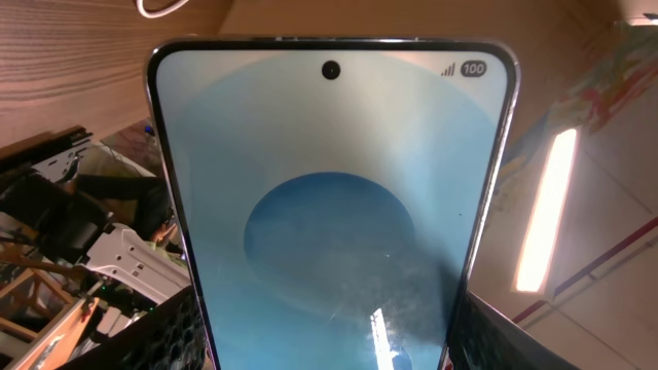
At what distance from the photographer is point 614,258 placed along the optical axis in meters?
1.973

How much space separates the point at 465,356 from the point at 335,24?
0.833 m

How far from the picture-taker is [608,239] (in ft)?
6.562

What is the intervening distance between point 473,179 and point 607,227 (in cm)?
257.4

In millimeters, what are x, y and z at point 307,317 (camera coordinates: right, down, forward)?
(-6, 35, 89)

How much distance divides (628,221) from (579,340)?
0.779 metres

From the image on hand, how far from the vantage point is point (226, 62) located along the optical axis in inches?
2.44

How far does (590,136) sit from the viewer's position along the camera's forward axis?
2210 mm

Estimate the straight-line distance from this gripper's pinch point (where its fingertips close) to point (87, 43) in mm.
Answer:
515

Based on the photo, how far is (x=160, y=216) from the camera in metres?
1.849

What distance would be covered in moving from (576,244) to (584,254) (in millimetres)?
72

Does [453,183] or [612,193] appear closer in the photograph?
[453,183]

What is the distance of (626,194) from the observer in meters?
2.004

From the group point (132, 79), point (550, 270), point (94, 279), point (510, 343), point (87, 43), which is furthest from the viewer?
point (550, 270)

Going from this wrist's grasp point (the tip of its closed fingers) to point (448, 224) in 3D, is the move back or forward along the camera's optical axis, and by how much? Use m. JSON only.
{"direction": "back", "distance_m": 0.018}

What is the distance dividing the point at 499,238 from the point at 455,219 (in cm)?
267.7

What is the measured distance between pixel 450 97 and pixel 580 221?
258.9cm

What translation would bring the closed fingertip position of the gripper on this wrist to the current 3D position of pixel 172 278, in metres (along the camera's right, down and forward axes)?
(-0.213, 0.092, 0.355)

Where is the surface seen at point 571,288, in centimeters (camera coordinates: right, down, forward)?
(152.4, 64.7, 208.2)

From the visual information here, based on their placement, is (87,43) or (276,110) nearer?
(276,110)

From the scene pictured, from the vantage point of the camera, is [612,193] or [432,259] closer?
[432,259]

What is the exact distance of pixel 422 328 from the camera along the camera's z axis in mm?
91

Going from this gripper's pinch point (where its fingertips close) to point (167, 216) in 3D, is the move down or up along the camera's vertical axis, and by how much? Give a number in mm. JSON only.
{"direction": "down", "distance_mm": 139}

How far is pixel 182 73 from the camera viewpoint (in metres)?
0.063

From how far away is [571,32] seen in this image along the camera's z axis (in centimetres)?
75.2

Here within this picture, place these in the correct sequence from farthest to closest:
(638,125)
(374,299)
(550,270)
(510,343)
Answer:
(638,125) → (550,270) → (374,299) → (510,343)

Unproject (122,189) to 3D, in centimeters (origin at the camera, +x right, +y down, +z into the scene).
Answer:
(-109.1, 2.0, 174.5)
